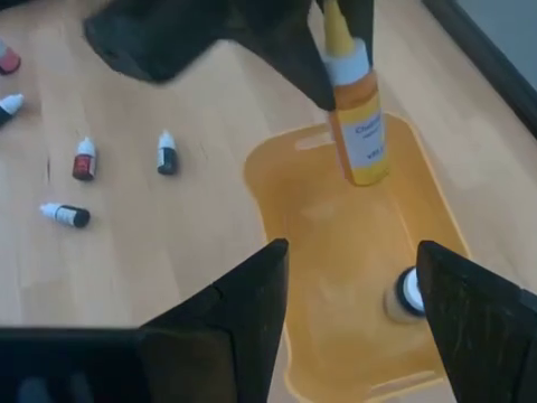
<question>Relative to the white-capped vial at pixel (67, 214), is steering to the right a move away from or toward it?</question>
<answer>Away from</answer>
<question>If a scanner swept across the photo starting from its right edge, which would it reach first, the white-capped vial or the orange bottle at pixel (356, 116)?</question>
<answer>The orange bottle</answer>
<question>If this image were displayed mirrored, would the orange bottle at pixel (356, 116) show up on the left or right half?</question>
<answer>Left</answer>
